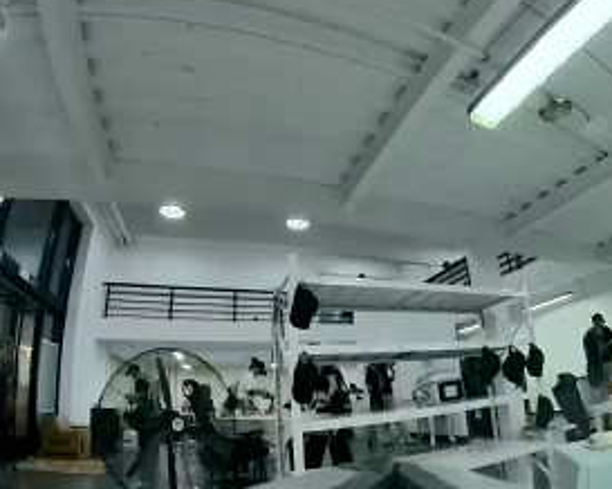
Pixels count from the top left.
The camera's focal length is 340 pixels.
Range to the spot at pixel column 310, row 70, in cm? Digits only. 193.6
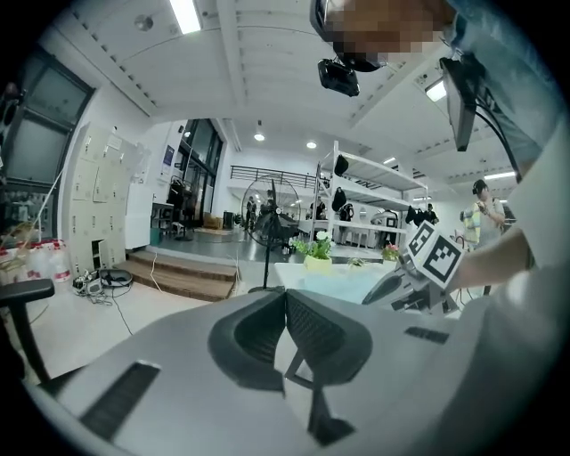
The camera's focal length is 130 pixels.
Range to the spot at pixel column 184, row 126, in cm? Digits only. 259.4
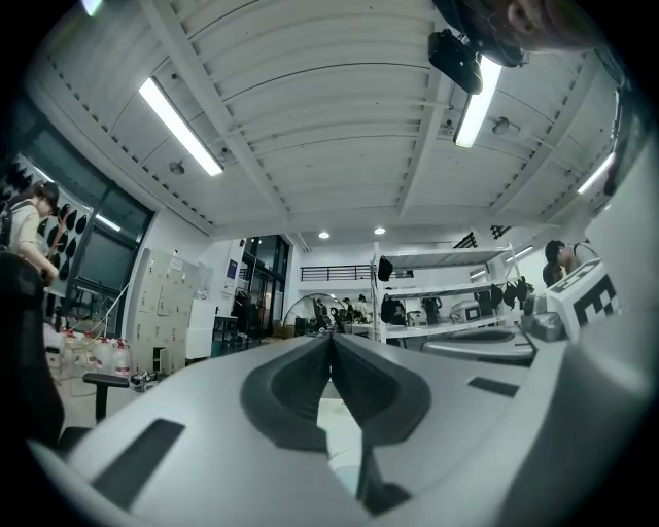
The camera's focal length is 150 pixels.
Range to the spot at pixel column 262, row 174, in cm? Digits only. 174.7
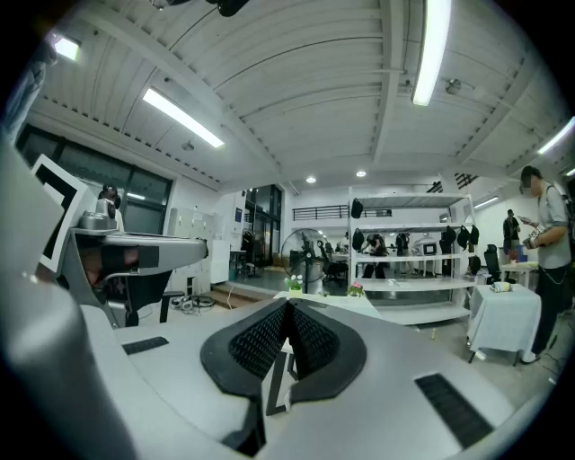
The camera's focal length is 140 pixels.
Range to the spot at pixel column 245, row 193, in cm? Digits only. 461.0
